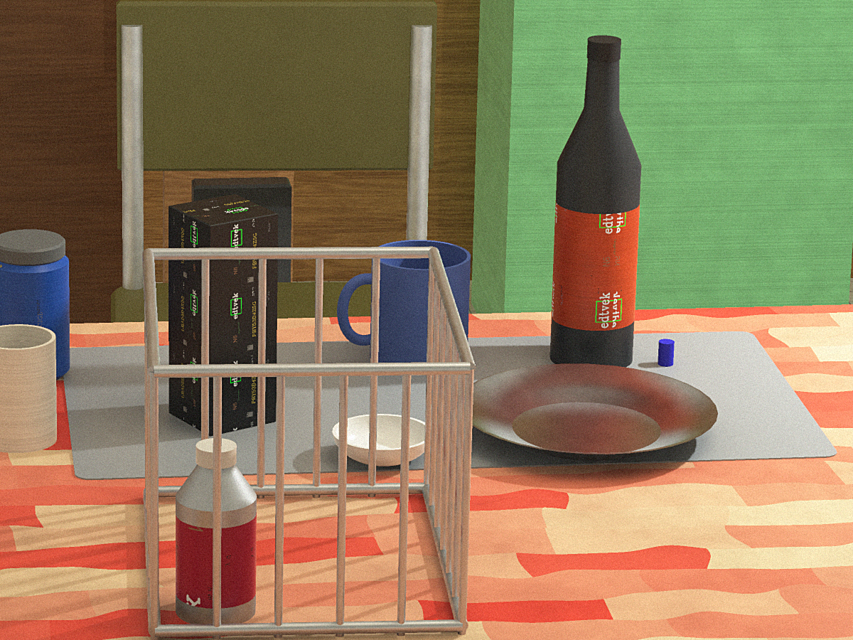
Pixel <170, 207> from the box at <224, 308>, distance? Answer in cm. Answer in a sentence.
=> It comes to 10 centimetres.
depth of the box at <224, 308>
Answer in cm. Tell me briefly.
=> Maybe 283 centimetres.
Need the closer of the bottle at <201, 540> and the cap at <666, 353> to the camera. Answer in a sentence.
=> The bottle is closest.
Depth estimate for pixel <207, 9>, please. Answer in cm. Tell me briefly.
=> Roughly 437 centimetres from the viewpoint.
Would you say pixel <170, 207> sits under 200 centimetres away from the camera? Yes or no?
=> No
Less than 400 centimetres from the camera: is that where pixel <243, 501> is? Yes or no?
=> Yes
